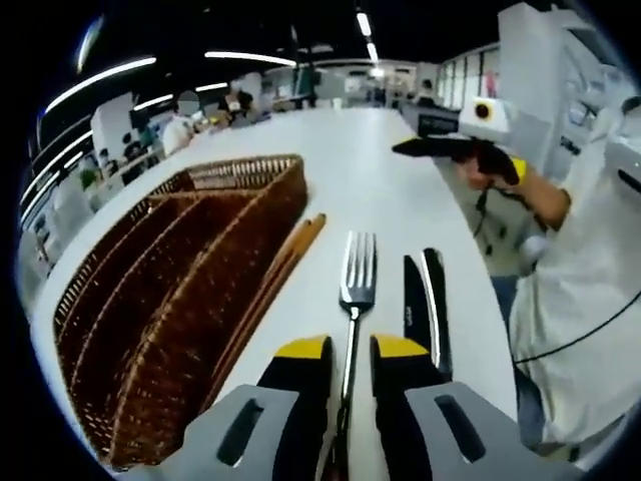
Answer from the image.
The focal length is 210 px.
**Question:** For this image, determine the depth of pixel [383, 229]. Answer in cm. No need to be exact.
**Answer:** 20 centimetres.

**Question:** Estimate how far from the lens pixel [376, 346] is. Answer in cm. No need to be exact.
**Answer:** 10 centimetres.

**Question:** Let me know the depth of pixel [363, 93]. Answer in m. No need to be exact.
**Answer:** 3.78 metres.

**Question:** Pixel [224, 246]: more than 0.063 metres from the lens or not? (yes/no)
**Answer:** Yes.

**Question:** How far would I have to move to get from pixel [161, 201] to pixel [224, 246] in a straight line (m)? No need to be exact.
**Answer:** 0.18 metres.

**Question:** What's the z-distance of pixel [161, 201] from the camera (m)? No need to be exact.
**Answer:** 0.20 metres.

